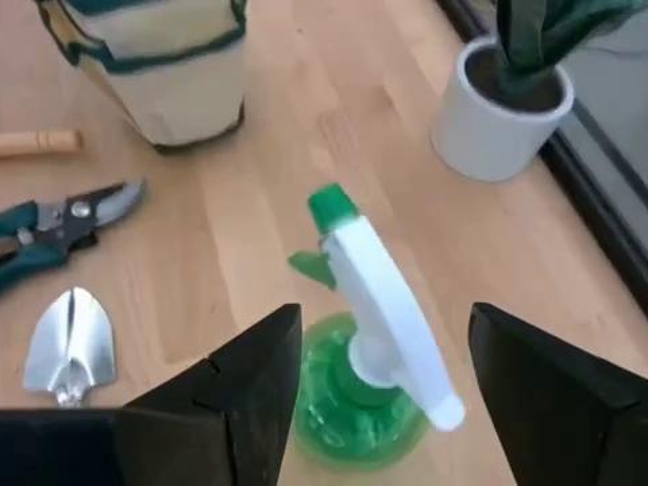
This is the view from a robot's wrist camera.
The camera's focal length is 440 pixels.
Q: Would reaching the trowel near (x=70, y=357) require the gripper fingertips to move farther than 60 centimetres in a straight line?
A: no
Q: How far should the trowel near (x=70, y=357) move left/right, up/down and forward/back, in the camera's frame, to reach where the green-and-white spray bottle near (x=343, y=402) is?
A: 16.6 centimetres to the right; 0.9 centimetres down; 5.0 centimetres back
